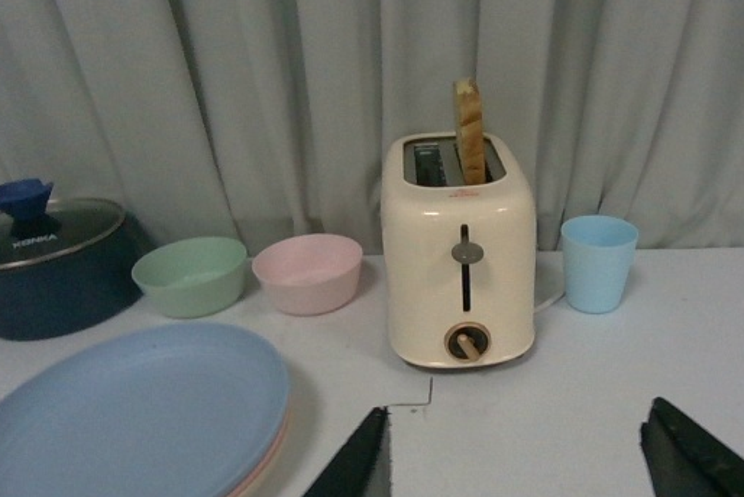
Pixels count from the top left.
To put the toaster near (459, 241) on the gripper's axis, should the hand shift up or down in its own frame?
down
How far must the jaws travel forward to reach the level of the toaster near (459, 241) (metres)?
0.330 m
